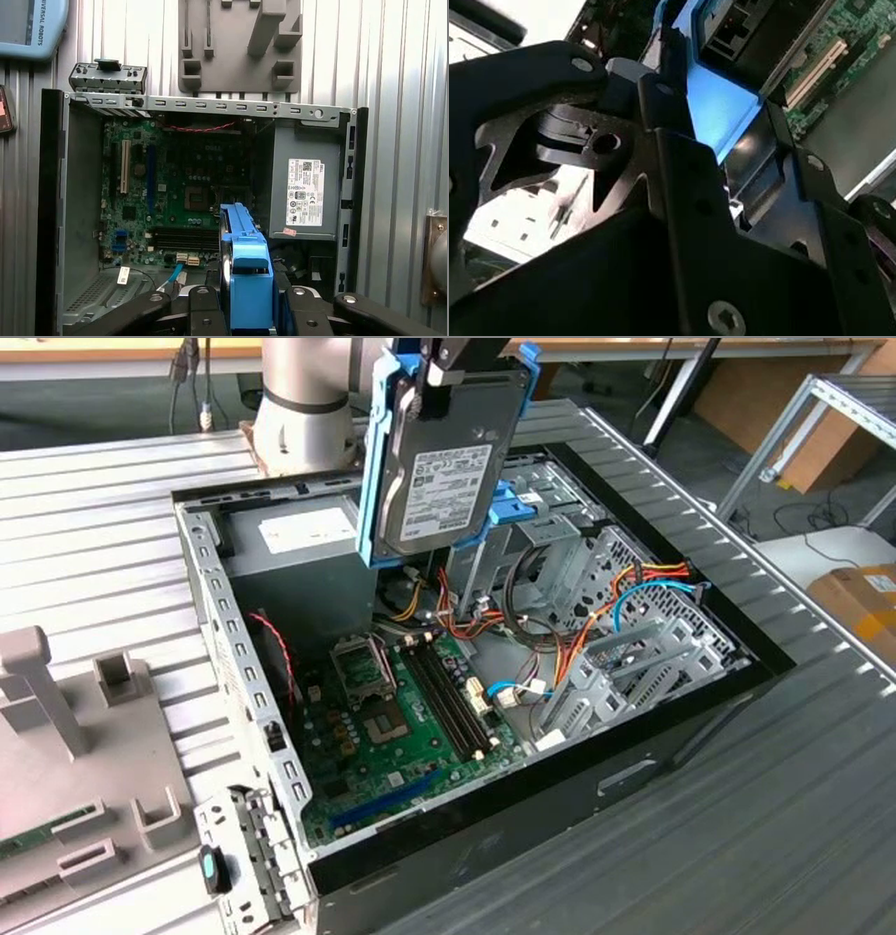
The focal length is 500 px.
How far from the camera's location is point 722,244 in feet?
0.26

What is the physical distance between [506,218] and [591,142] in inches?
21.94

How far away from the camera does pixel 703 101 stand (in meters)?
0.14

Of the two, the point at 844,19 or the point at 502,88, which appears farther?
the point at 844,19

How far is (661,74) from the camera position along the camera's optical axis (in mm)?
122

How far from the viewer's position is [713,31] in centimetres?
14.0

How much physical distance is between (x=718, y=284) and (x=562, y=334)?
0.02m

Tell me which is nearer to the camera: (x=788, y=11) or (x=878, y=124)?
(x=788, y=11)

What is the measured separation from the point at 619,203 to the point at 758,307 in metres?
0.04

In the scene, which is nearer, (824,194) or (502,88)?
(502,88)

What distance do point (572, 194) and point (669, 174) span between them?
1.689 ft

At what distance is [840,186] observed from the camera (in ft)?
1.33

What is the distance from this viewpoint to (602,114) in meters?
0.10

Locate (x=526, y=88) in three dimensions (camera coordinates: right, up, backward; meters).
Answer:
(-0.027, 0.015, -0.092)

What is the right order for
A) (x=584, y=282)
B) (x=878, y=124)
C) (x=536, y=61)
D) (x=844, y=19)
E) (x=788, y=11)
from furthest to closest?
(x=844, y=19) → (x=878, y=124) → (x=788, y=11) → (x=536, y=61) → (x=584, y=282)

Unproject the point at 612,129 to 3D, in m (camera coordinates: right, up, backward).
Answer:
(-0.013, 0.008, -0.108)

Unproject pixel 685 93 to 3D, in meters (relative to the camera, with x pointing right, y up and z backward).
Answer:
(0.003, 0.018, -0.117)

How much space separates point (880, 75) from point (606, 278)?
430mm

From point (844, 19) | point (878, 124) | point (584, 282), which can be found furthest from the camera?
point (844, 19)

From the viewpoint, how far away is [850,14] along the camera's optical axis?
43.6cm

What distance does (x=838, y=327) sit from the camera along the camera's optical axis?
7.9 centimetres

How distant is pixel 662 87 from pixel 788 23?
0.154ft

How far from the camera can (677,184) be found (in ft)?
0.28
